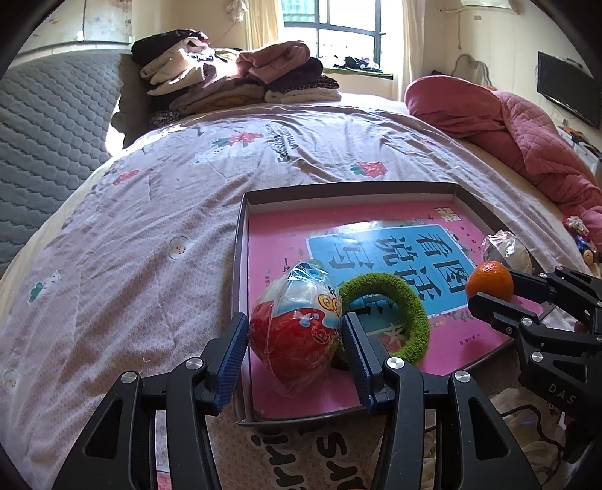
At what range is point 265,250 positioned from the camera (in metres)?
0.221

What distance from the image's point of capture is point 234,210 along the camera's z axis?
0.272m

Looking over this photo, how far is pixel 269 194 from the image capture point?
25.5 centimetres

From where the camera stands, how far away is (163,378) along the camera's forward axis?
0.070m

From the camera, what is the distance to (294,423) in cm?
9.0

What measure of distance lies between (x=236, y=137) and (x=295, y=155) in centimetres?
19.2

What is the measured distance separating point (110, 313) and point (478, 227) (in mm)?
428

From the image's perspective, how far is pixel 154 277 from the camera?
0.628 feet

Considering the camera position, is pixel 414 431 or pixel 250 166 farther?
pixel 250 166

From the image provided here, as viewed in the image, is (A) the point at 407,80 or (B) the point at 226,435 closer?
(B) the point at 226,435

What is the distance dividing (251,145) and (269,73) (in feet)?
2.387

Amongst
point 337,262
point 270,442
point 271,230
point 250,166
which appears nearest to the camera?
point 270,442

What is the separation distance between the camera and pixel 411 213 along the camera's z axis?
0.857ft

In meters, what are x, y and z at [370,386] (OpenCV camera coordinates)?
(0.026, 0.045, 0.070)

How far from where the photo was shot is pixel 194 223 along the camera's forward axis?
0.817ft

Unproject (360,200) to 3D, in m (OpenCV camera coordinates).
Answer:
(0.077, -0.071, 0.271)

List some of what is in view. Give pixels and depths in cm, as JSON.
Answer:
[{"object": "wrapped toy egg", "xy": [297, 324], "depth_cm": 10.2}]

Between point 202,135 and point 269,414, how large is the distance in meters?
0.610
